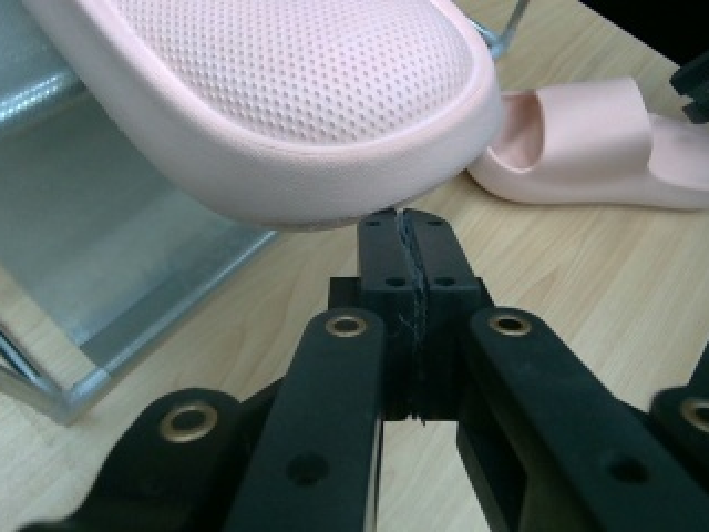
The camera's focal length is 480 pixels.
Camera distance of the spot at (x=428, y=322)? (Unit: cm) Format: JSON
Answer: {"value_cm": 9.1}
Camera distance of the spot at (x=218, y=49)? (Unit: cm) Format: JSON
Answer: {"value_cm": 11.6}
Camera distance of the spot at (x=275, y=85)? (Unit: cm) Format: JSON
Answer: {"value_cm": 11.3}
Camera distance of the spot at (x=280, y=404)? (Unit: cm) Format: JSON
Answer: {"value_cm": 6.3}
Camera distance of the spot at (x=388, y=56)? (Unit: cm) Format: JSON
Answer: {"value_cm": 12.6}
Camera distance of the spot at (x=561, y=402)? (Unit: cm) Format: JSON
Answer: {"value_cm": 6.0}
